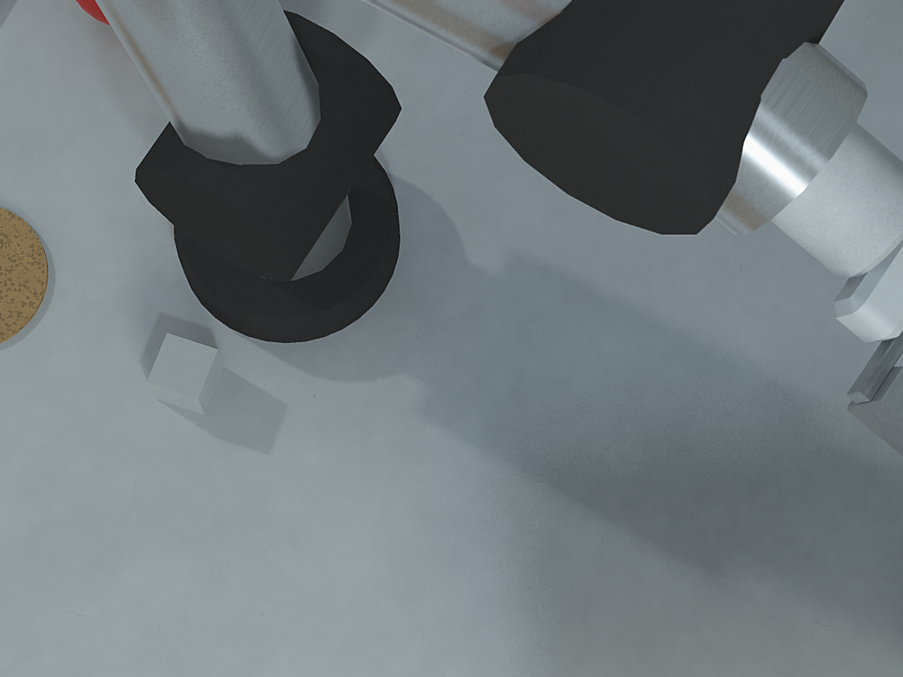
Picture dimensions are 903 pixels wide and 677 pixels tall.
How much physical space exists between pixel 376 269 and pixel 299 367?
76mm

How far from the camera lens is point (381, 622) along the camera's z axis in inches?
47.03

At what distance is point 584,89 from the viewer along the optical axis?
30.13 inches

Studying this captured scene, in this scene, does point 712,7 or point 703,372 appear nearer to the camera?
point 712,7

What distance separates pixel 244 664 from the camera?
1188mm

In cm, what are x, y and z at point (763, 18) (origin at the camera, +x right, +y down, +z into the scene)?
(11.6, -11.9, 78.6)

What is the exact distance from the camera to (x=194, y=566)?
1.206 metres

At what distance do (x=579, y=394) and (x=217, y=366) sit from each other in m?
0.211

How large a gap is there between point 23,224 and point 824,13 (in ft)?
2.003

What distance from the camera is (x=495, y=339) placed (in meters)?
1.249

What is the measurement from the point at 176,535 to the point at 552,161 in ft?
1.515

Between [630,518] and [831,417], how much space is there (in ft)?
0.435

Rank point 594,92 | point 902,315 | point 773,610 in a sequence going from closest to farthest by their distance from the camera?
1. point 594,92
2. point 902,315
3. point 773,610

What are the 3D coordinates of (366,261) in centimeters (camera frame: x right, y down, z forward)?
(-4.9, -4.5, 122.8)

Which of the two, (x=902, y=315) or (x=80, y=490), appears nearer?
(x=902, y=315)

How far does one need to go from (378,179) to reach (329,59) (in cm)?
15.4

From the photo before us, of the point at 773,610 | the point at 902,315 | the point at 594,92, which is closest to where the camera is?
the point at 594,92

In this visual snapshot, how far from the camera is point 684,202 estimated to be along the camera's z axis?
0.803m

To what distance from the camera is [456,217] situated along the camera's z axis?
1.275 meters

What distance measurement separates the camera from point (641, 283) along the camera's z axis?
4.132 ft

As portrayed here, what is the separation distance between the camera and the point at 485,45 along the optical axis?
812mm

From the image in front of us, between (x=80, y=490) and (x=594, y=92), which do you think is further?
(x=80, y=490)

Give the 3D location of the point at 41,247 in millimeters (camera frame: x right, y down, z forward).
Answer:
(-246, -54, 1267)
